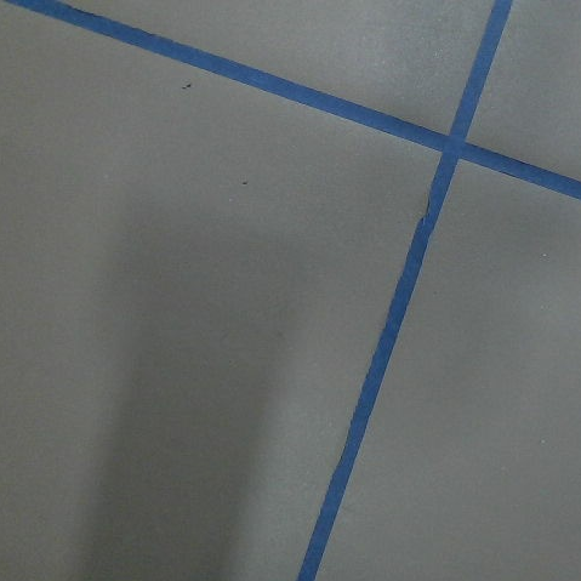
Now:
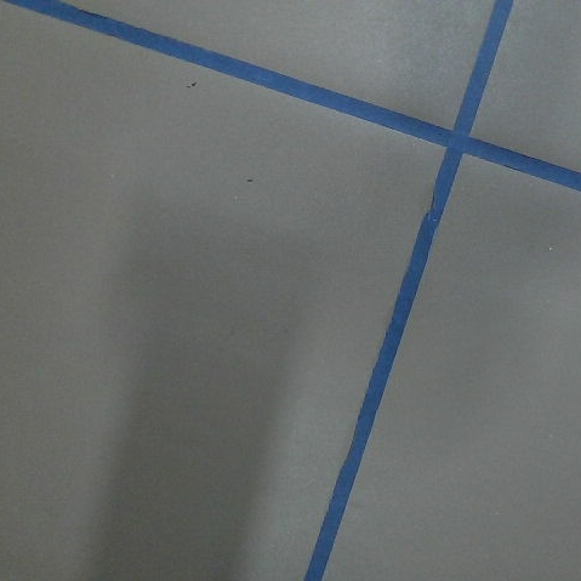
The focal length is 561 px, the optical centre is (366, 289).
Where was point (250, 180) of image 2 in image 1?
[245, 182]
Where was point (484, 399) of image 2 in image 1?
[477, 404]
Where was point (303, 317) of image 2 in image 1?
[297, 320]
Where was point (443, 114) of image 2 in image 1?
[439, 119]
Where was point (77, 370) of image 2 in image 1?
[68, 371]
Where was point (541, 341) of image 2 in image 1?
[534, 347]
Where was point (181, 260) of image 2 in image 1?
[174, 262]
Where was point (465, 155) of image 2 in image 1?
[460, 161]
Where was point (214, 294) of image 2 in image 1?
[207, 296]
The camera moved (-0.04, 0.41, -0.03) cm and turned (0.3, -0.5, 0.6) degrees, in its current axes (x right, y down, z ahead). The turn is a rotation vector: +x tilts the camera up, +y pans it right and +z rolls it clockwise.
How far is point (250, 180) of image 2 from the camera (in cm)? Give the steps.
In image 1: (245, 182)
Lens distortion: small
With the camera's turn undone = (245, 182) rotated by (-0.3, 0.5, -0.6) degrees = (249, 186)
Parallax in y = 186 - 180 = 6 px, too small to triangulate
Depth by eye ≈ 33.2 cm
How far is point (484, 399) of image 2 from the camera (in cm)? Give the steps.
In image 1: (477, 404)
Lens distortion: small
With the camera's turn undone = (477, 404) rotated by (-0.3, 0.5, -0.6) degrees = (483, 406)
Parallax in y = 406 - 399 = 7 px, too small to triangulate
Depth by eye ≈ 33.8 cm
